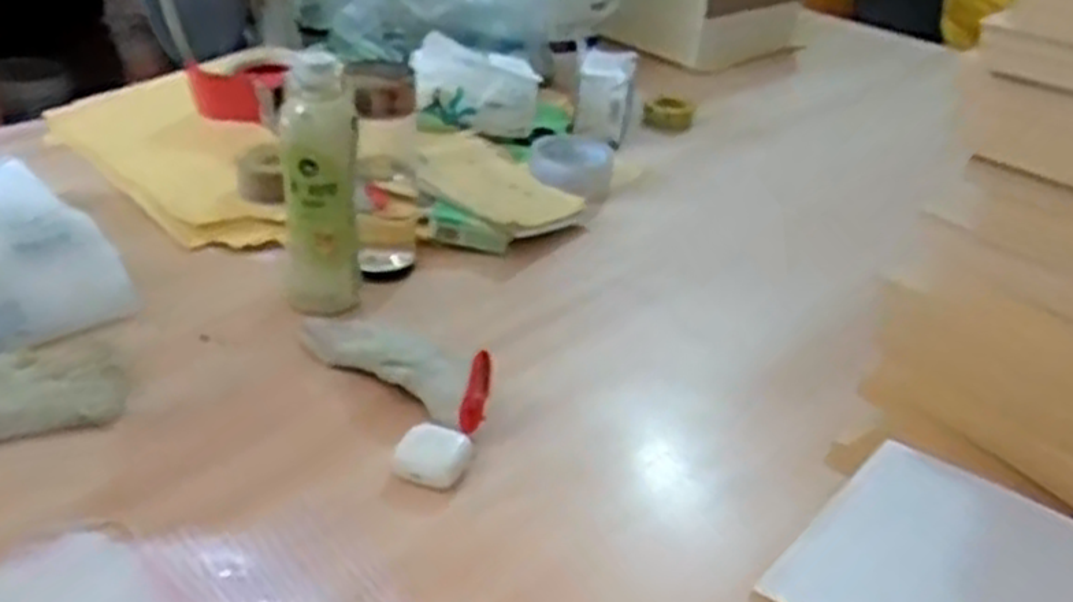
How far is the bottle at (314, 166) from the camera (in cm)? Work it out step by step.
Edges: (317, 50), (320, 314)
True size ≈ 21.8 cm
Size in pixels = √((320 − 317)² + (314 − 50)²) = 264 px
Focal length ≈ 1030 px
Distance from the camera = focal length × true size / size in pixels = 1030 × 21.8 / 264 = 85.1 cm
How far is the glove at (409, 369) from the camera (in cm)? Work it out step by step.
Edges: (300, 337), (490, 386)
True size ≈ 15.1 cm
Size in pixels = √((490 − 300)² + (386 − 337)²) = 196 px
Distance from the camera = focal length × true size / size in pixels = 1030 × 15.1 / 196 = 79.4 cm
